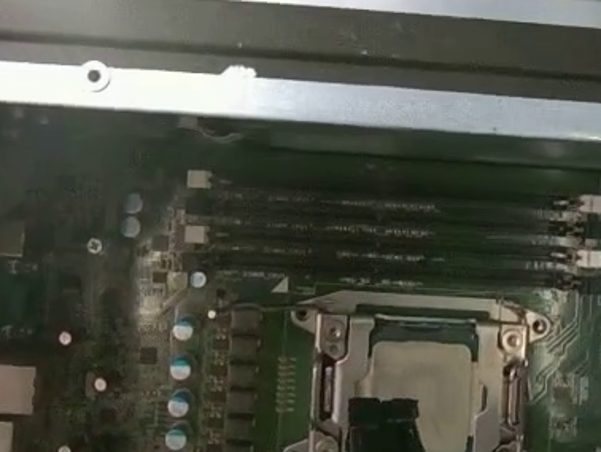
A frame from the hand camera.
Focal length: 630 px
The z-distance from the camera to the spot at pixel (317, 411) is 10 in.
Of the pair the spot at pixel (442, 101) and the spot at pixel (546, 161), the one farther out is the spot at pixel (546, 161).
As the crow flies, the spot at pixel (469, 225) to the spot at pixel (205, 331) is 4 in.
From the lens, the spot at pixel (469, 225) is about 10 in away.
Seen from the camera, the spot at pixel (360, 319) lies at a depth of 10 in.
